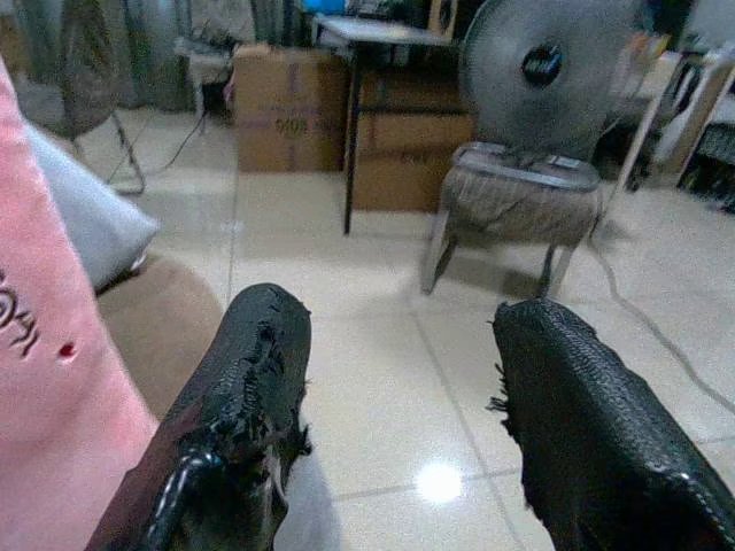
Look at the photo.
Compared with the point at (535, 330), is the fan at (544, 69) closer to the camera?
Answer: No
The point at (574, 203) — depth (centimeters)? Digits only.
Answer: 117.1
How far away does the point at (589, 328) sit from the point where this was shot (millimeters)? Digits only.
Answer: 85
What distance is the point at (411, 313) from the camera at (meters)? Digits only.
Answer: 1.378
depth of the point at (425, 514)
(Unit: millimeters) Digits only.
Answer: 900
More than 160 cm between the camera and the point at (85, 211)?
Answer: No
